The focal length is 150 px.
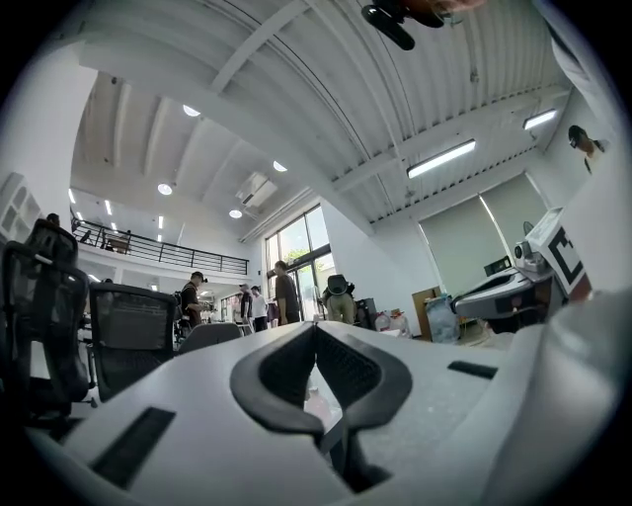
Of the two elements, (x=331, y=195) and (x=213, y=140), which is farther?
(x=213, y=140)

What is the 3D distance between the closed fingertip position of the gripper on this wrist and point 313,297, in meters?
5.039

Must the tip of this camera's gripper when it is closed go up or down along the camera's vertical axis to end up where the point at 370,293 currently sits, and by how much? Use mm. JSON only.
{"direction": "down", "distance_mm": 1012}

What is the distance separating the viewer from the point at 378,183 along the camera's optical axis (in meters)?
2.388

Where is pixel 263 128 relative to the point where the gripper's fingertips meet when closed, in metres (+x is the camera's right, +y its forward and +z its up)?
(-0.506, 1.056, 1.236)

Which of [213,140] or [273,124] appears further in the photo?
[213,140]

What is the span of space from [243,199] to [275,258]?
2835 millimetres

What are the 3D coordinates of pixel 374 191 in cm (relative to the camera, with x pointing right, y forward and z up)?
(114.8, 262.6, 114.0)

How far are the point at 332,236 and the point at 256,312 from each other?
3115mm

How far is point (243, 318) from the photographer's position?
3.261 metres

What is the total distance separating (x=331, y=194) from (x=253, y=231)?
17.685 ft

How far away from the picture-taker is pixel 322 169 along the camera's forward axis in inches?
78.90

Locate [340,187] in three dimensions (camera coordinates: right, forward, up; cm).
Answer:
(39.2, 217.0, 97.7)

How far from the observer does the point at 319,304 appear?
450.2cm

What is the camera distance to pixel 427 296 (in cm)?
270.3

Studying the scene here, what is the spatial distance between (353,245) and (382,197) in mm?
1632

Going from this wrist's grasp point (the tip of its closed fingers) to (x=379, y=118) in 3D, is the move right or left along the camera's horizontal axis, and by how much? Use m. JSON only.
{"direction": "right", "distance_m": 0.762}

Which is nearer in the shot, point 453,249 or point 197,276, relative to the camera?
point 197,276

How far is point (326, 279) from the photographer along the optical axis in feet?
15.664

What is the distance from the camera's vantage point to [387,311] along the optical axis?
2.940 meters

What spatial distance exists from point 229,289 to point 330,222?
536.6 centimetres

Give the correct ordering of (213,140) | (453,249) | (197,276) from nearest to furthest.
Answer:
(197,276) < (453,249) < (213,140)

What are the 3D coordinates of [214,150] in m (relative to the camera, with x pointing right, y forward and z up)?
(-3.285, 3.818, 3.300)

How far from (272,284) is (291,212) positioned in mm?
3101

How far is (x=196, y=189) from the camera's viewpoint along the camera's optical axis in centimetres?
488.3

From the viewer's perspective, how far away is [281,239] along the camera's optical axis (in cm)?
662.4

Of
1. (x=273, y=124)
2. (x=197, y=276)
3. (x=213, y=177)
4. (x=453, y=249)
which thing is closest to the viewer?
(x=273, y=124)
